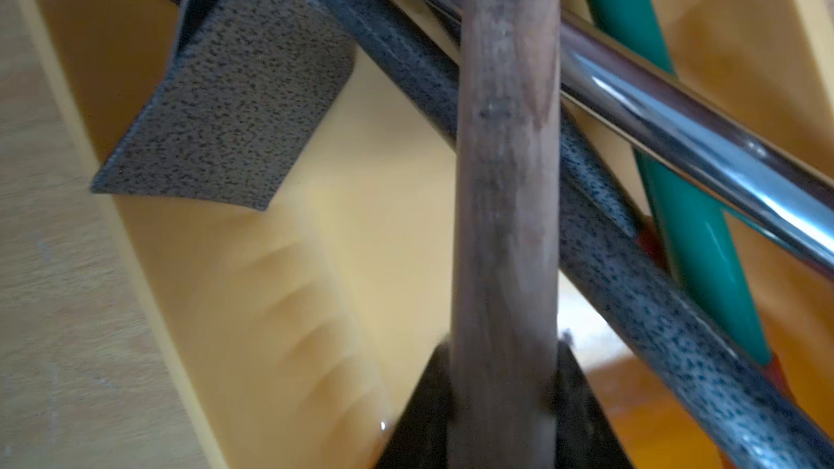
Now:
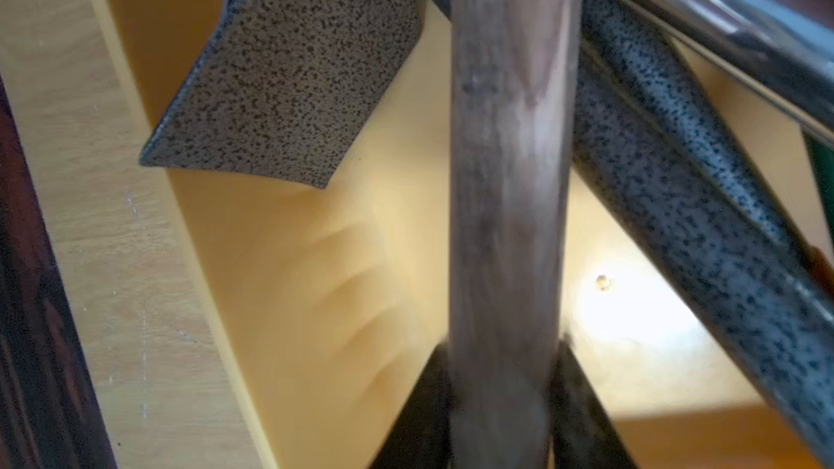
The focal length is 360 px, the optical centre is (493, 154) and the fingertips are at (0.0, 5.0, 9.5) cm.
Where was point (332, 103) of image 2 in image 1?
[272, 131]
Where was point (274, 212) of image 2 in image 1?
[215, 233]
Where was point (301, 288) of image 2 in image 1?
[245, 304]
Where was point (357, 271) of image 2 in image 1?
[298, 286]
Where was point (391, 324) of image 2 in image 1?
[334, 333]
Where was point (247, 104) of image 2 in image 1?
[193, 135]
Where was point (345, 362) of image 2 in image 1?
[289, 372]
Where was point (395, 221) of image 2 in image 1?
[333, 235]
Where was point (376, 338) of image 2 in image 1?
[319, 347]
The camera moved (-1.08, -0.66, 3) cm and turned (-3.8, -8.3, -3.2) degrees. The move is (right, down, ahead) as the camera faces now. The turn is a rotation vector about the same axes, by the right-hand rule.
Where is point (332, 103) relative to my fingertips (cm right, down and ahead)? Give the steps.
Match in image 1: (272, 131)
Lens distortion: small
Without the rotation = (272, 131) rotated by (3.8, 8.3, 3.2) degrees = (339, 99)
Disparity in x = 339 − 332 = 7 px, too small to triangulate
Depth by eye ≈ 14.4 cm
Right of the camera ≈ -6.5 cm
Down from the camera ≈ -1.9 cm
Offset = (right, down, depth) − fingertips = (-6.5, -1.9, 14.4) − (0.0, 5.0, 9.5) = (-6.5, -6.9, 4.9) cm
Between the fingers? no
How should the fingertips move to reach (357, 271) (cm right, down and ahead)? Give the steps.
Match in image 1: (298, 286)
Lens distortion: small
Without the rotation = (298, 286) rotated by (3.8, 8.3, 3.2) degrees = (358, 243)
Disparity in y = 243 − 271 = -28 px
Pixels from centre = 243 − 154 = 89 px
Depth = (focal length × move down − pixels from centre × move ahead) ÷ disparity = (360 × (-0.66) − 89 × 3) ÷ (-28) = (-237.6 − 267) ÷ (-28) = -504.6 ÷ (-28) = 18.0 cm
Right of the camera ≈ -6.8 cm
Down from the camera ≈ 5.5 cm
Offset = (right, down, depth) − fingertips = (-6.8, 5.5, 18.0) − (0.0, 5.0, 9.5) = (-6.8, 0.5, 8.5) cm
Between the fingers? no
